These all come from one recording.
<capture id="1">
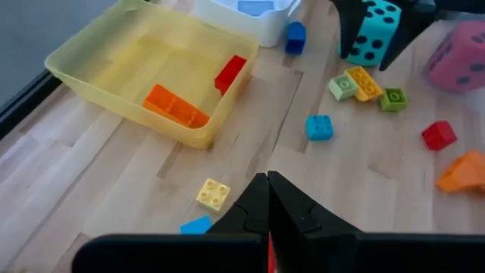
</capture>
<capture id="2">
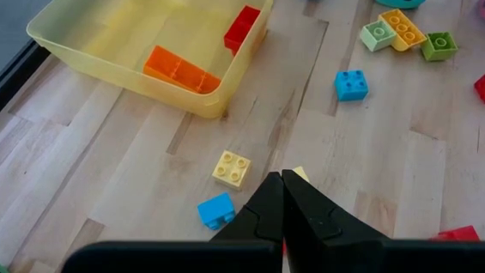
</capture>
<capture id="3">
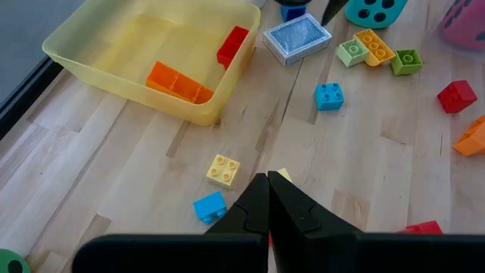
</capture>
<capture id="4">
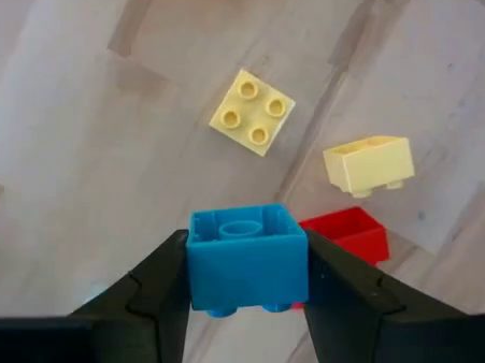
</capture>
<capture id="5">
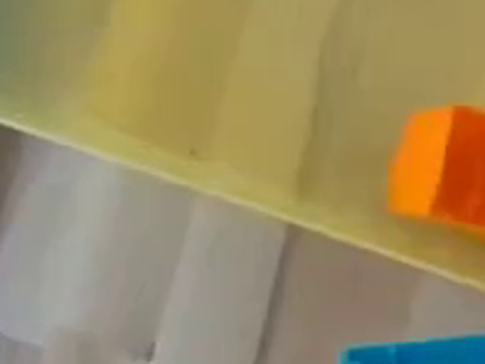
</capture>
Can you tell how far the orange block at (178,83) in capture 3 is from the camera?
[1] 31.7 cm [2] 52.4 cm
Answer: 1
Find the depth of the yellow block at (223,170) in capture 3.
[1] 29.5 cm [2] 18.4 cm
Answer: 1
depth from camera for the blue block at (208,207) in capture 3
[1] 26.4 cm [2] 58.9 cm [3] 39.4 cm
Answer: 1
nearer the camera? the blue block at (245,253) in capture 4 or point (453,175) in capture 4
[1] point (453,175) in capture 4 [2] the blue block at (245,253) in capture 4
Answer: 2
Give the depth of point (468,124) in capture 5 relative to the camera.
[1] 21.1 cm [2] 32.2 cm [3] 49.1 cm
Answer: 1
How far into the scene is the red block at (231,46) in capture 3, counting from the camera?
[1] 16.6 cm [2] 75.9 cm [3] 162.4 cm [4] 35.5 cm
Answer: 4
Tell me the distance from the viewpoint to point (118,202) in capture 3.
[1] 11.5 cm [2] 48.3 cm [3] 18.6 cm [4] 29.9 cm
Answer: 4
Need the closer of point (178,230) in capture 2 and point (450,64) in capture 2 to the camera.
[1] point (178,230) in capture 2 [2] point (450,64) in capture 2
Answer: 1
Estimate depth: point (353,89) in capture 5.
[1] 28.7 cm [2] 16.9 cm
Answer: 1
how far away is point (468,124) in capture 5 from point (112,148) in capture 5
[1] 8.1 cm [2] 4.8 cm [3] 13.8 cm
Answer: 3
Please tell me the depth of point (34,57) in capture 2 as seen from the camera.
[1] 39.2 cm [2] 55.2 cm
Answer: 1
